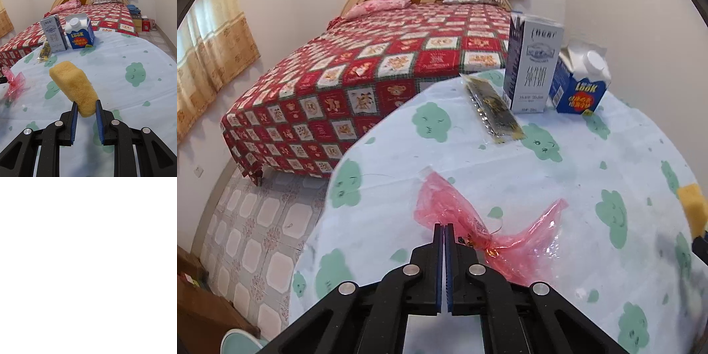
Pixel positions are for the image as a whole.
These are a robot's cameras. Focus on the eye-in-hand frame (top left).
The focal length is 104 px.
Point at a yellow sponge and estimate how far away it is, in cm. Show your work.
Position in the image: (74, 85)
Edge pixels: (66, 95), (87, 78)
Apparent size = √((87 - 66)² + (95 - 78)²) = 27 px
True size ≈ 3.3 cm
Distance from the camera = focal length × true size / apparent size = 104 × 3.3 / 27 = 12.7 cm
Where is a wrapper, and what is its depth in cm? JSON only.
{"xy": [15, 83], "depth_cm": 24.1}
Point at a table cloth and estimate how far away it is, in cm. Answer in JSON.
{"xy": [137, 88], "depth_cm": 16.9}
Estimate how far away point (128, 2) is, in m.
1.655
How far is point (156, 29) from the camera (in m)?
1.705
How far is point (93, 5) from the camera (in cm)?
163.8
